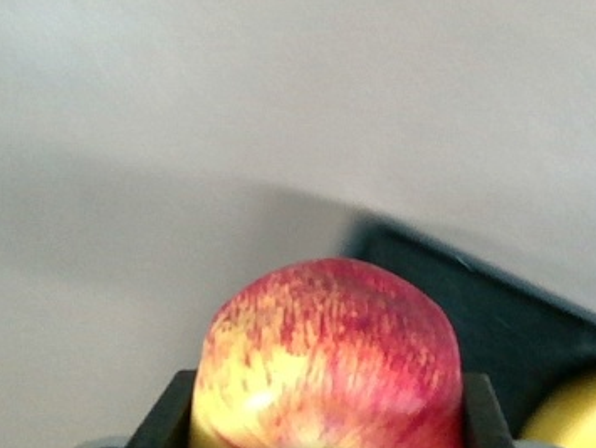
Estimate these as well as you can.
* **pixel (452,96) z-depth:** 0.381 m.
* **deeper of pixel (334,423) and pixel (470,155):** Pixel (470,155).
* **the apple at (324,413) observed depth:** 0.131 m.
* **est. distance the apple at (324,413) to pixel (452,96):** 0.289 m.
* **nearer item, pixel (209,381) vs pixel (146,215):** Pixel (209,381).
